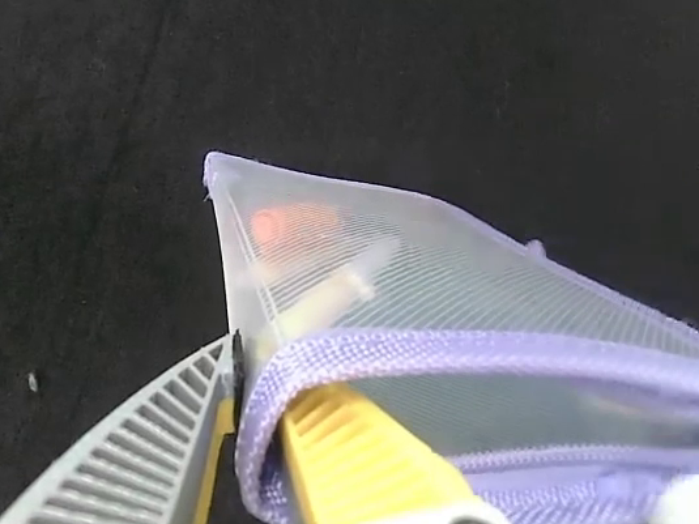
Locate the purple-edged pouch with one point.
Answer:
(431, 306)

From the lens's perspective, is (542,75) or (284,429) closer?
(284,429)

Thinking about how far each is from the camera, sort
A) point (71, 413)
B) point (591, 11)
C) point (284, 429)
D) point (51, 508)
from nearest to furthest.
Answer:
point (51, 508)
point (284, 429)
point (71, 413)
point (591, 11)

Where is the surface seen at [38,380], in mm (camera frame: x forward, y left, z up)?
(239, 128, -49)

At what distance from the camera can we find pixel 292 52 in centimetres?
28.8

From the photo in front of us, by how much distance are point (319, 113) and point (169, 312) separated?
11.8 centimetres

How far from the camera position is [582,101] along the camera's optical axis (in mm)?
318

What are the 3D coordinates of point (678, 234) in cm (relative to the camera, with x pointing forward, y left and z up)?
(32.0, -17.4, 1.4)

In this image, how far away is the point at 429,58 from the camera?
0.303 meters

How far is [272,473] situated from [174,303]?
0.493ft

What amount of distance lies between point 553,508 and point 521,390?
0.099 ft

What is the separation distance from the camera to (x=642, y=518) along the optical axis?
0.460 ft

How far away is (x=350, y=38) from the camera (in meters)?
0.295

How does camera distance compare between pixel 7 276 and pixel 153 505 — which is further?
pixel 7 276

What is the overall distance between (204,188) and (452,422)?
0.165 meters

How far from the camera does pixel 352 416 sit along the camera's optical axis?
0.114m

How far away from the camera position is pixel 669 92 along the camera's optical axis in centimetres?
33.0

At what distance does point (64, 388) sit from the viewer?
0.791ft

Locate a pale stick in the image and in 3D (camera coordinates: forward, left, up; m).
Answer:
(332, 293), at (0.163, 0.005, -0.009)
